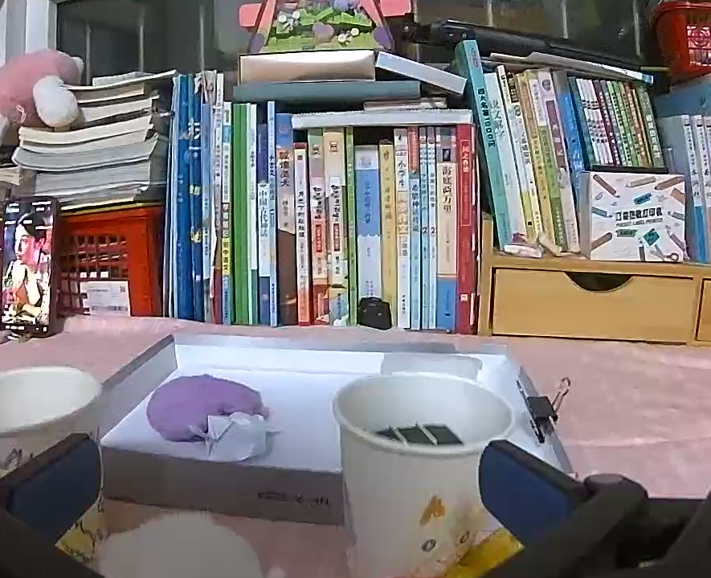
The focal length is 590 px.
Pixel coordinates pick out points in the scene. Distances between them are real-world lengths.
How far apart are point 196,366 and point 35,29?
74.0cm

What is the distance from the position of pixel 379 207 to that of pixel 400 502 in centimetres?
49.6

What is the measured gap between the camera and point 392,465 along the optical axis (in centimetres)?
20.8

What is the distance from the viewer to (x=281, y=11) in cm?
68.9

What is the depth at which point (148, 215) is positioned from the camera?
64.0cm

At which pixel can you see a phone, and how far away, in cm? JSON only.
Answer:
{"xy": [30, 267], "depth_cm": 60.9}

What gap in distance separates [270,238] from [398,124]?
0.632ft

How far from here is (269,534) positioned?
28.1cm

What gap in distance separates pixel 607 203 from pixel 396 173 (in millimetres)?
236

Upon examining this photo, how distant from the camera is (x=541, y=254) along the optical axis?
2.024ft

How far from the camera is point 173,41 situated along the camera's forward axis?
36.43 inches

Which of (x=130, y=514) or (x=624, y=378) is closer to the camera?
(x=130, y=514)

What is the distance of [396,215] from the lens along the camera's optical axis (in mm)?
672

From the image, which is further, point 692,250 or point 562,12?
point 562,12

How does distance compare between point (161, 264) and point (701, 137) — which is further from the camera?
point (161, 264)

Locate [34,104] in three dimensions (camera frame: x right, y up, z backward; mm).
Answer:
(-392, 232, -641)

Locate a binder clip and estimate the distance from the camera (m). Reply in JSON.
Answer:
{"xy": [544, 407], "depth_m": 0.367}

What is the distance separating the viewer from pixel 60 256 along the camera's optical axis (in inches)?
25.91

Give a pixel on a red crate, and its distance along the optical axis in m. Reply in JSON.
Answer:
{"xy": [110, 267], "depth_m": 0.656}

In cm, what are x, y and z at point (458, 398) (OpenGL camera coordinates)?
(4.6, -4.8, -26.2)

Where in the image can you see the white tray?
(142, 379)
